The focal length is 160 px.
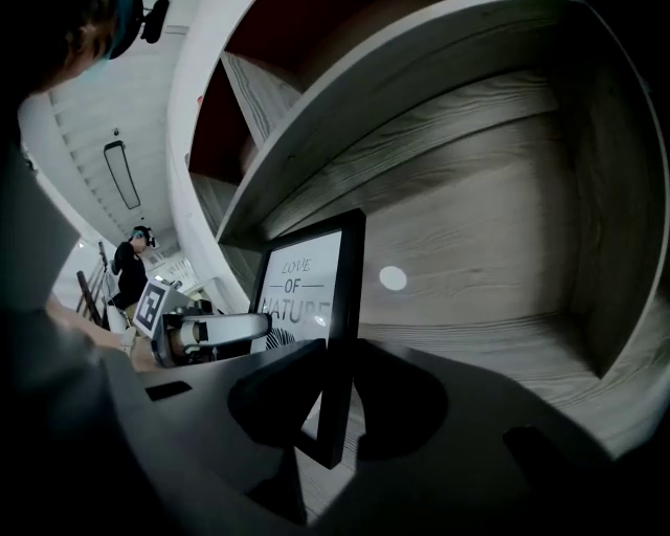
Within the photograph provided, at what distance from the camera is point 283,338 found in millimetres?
131

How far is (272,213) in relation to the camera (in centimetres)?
33.8

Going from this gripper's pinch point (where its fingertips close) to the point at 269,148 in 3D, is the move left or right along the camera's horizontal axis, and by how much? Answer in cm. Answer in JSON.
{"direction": "left", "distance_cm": 5.6}

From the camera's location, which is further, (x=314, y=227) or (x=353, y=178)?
(x=353, y=178)

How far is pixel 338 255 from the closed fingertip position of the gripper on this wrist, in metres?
0.063

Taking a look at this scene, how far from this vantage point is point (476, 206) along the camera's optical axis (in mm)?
150

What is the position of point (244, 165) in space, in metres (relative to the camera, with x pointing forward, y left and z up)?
(0.347, 0.248, 0.266)

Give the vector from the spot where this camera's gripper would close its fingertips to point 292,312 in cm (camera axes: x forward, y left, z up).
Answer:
(2.6, 3.2, 1.2)

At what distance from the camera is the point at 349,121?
0.427ft

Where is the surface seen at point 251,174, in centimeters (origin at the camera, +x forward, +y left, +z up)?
(15.0, 9.6, 10.2)

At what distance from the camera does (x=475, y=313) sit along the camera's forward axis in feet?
0.659

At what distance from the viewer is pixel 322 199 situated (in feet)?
0.848

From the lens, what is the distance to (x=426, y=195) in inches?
7.12

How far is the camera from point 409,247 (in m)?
0.226

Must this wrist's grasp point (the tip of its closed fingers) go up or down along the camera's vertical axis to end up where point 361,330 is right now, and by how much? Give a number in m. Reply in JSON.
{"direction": "down", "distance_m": 0.106}

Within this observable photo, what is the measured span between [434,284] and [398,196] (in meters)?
0.146

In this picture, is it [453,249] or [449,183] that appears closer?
[449,183]

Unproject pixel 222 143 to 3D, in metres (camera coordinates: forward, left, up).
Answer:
(0.272, 0.274, 0.290)

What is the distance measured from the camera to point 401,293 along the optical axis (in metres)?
0.269

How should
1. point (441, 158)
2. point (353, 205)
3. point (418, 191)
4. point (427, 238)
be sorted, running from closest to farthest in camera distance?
point (441, 158), point (418, 191), point (427, 238), point (353, 205)

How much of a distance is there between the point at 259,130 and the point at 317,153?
0.078 meters

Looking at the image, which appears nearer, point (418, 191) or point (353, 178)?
point (418, 191)

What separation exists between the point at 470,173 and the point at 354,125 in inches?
5.74

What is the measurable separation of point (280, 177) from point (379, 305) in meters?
0.285

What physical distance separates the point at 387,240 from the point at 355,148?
14.3 centimetres

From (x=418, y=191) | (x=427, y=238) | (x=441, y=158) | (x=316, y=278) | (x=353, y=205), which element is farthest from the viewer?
(x=353, y=205)

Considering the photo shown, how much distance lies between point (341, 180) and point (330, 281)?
0.174m
